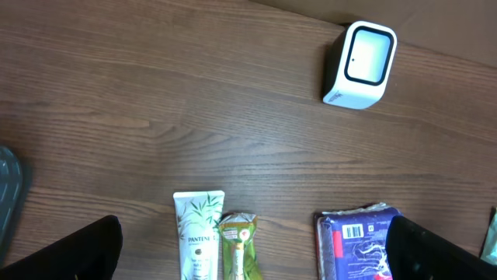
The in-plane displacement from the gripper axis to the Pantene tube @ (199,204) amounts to 7.6 centimetres left and 18.0 centimetres down.
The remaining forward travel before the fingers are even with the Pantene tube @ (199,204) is 22.7 centimetres.
